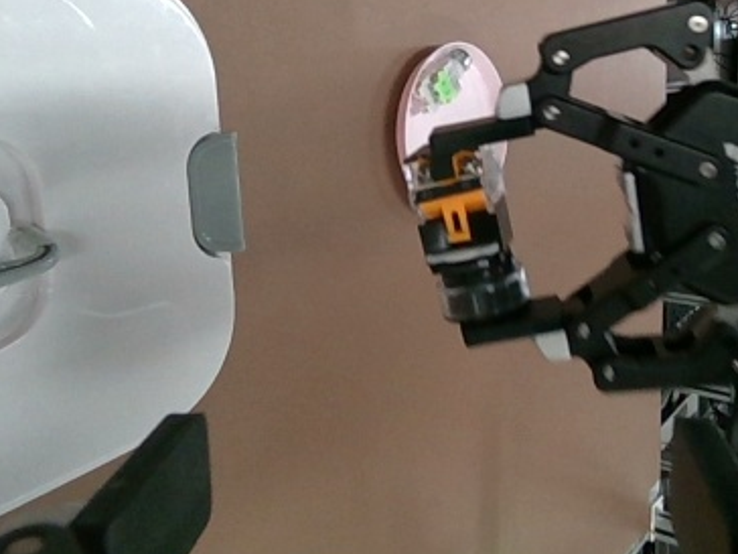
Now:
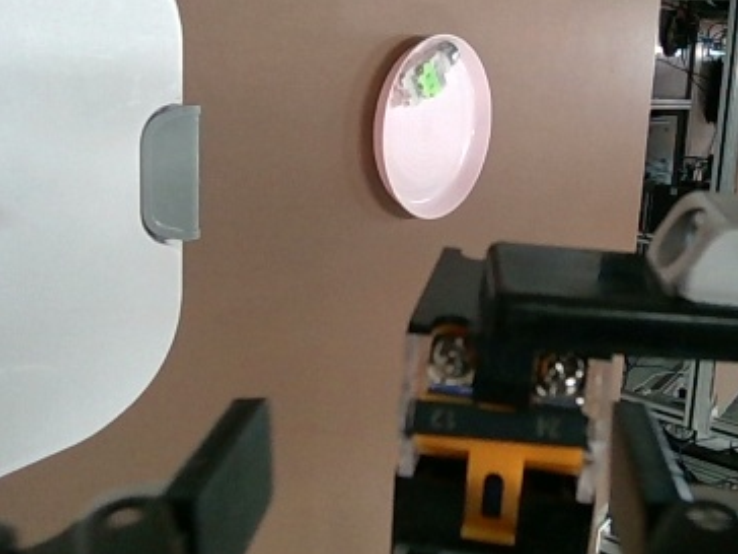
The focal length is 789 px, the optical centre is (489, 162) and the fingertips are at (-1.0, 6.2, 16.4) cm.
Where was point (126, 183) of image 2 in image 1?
[178, 206]
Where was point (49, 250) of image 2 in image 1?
[119, 269]
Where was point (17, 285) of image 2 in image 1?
[95, 300]
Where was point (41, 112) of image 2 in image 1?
[102, 151]
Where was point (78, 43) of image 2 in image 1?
[126, 88]
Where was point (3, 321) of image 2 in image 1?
[86, 333]
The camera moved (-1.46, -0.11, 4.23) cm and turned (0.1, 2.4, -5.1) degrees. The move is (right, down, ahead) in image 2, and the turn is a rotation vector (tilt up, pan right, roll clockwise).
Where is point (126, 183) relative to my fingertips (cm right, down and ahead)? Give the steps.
Same point in image 1: (178, 206)
Lens distortion: small
With the camera's turn undone = (178, 206) rotated by (-0.1, -2.4, 5.1) degrees = (136, 178)
Shift in x = 136 - 126 = 10 px
Pixels from centre = 136 - 489 = -353 px
Depth = (focal length * move right - pixels from centre * move ahead) / shift = (789 * (-1.46) - (-353) * 4.23) / 10 = (-1151.94 - (-1493.19)) / 10 = 341.25 / 10 = 34.1 cm
Right of the camera = (x - centre x) * depth / focal length = (126 - 489) * 34.1 / 789 = -15.7 cm
Down from the camera = (y - centre y) * depth / focal length = (183 - 162) * 34.1 / 789 = 0.9 cm
From the fingertips = (right, down, depth) - fingertips = (-15.7, 0.9, 34.1) - (-1.0, 6.2, 16.4) = (-14.7, -5.3, 17.7) cm
Between the fingers? no
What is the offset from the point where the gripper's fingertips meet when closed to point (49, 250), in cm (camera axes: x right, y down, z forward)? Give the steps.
Same point in image 1: (119, 269)
Lens distortion: small
With the camera's turn undone = (119, 269) rotated by (-0.1, -2.4, 5.1) degrees = (69, 237)
Shift in x = 69 - 49 = 20 px
Pixels from centre = 69 - 489 = -420 px
Depth = (focal length * move right - pixels from centre * move ahead) / shift = (789 * (-1.46) - (-420) * 4.23) / 20 = (-1151.94 - (-1776.6)) / 20 = 624.66 / 20 = 31.2 cm
Right of the camera = (x - centre x) * depth / focal length = (49 - 489) * 31.2 / 789 = -17.4 cm
Down from the camera = (y - centre y) * depth / focal length = (250 - 162) * 31.2 / 789 = 3.5 cm
From the fingertips = (right, down, depth) - fingertips = (-17.4, 3.5, 31.2) - (-1.0, 6.2, 16.4) = (-16.4, -2.7, 14.8) cm
Between the fingers? no
